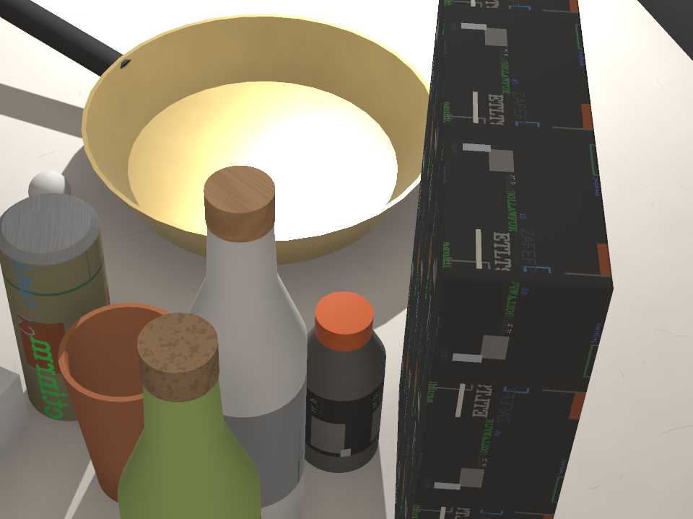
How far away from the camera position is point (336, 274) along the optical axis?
84.1cm

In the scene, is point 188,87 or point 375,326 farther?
point 188,87

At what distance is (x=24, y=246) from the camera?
0.66 metres

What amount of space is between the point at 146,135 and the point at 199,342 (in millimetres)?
460

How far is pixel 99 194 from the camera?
886 millimetres

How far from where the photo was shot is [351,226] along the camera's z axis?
80.7 centimetres

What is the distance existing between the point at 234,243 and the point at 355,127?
1.312 ft

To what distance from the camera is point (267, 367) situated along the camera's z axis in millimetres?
594

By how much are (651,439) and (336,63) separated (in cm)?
37.0

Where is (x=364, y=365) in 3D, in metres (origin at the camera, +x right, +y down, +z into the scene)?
(0.010, 0.055, 0.679)

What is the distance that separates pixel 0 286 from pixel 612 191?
414 millimetres

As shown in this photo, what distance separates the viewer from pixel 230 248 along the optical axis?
0.56m

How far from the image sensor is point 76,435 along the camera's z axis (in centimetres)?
74.3

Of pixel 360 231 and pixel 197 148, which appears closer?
pixel 360 231

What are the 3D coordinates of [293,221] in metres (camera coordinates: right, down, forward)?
(-0.035, -0.025, 0.868)

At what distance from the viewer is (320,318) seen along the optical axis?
0.67 meters

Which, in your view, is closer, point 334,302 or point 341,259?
point 334,302
